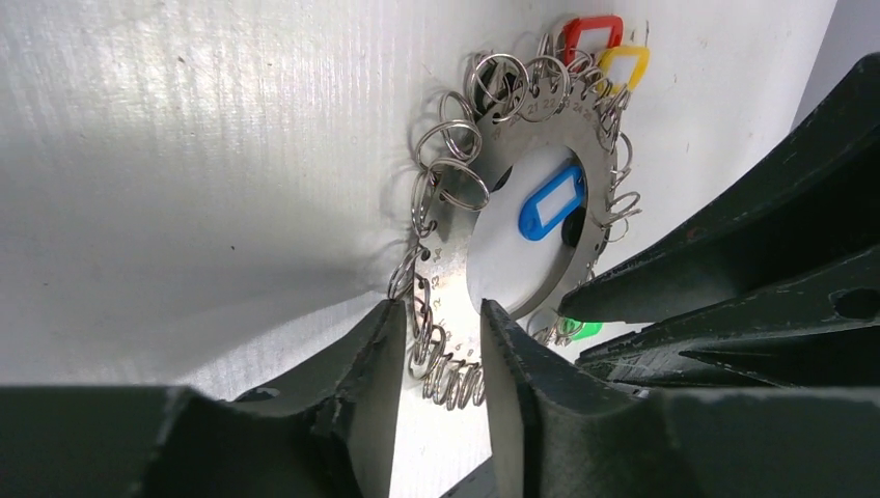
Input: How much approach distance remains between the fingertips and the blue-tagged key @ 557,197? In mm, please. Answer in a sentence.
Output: The axial distance from the jaws to the blue-tagged key @ 557,197 is 80 mm.
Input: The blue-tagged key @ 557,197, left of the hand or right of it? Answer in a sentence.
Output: Relative to the end effector, the blue-tagged key @ 557,197 falls on the right.
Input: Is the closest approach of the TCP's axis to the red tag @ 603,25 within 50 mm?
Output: no
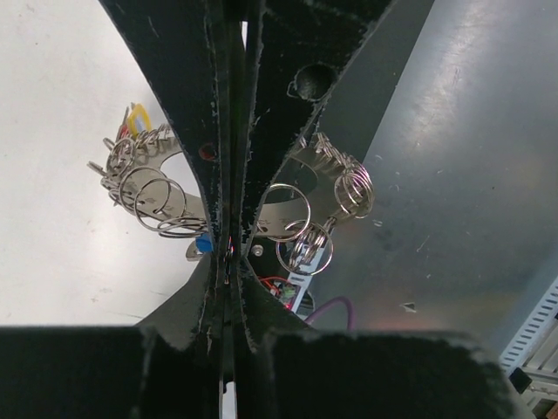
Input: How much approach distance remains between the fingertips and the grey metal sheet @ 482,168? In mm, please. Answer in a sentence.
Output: The axial distance from the jaws to the grey metal sheet @ 482,168 is 236 mm.
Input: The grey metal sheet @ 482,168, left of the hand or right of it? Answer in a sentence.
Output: Relative to the end effector, the grey metal sheet @ 482,168 falls on the right.
